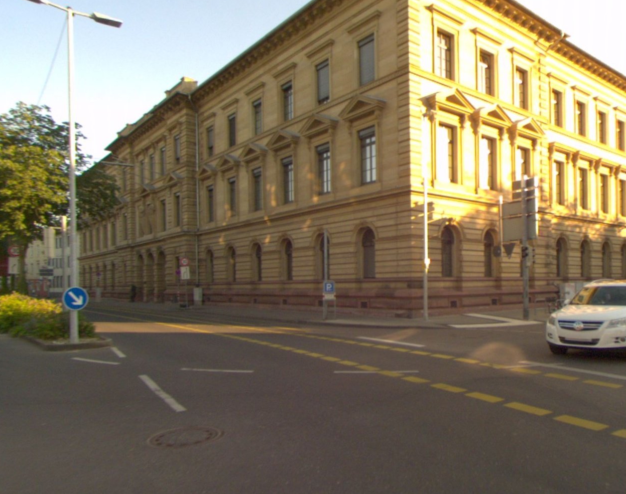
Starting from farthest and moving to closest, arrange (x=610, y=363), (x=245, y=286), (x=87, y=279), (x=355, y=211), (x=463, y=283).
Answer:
(x=87, y=279), (x=245, y=286), (x=355, y=211), (x=463, y=283), (x=610, y=363)

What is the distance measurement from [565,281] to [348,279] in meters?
14.8

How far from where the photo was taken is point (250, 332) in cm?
1709

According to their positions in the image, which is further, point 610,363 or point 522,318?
point 522,318

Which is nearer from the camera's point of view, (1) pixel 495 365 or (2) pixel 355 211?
(1) pixel 495 365

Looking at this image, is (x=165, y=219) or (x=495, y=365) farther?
(x=165, y=219)

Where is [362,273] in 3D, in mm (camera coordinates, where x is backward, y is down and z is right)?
(-22768, 1361, 2611)

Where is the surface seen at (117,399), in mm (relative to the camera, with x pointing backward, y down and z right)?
(-7143, 2300, -2853)

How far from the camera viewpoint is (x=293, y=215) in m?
27.0

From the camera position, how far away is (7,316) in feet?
58.0

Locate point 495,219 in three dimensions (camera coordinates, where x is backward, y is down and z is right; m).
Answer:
(-22.72, -1.41, 9.51)

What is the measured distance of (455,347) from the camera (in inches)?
446

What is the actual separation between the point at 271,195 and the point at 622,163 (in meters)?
25.0

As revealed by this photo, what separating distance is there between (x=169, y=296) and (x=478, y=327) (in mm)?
28743

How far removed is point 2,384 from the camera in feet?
28.6

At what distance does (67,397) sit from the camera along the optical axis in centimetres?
741

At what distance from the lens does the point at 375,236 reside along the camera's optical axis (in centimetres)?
2026

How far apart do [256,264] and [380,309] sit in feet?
40.9

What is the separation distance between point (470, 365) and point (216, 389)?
4.89m

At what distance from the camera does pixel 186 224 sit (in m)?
37.8

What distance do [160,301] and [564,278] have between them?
109ft

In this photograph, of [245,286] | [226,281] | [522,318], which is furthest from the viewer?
[226,281]

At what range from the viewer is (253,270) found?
31.1 meters
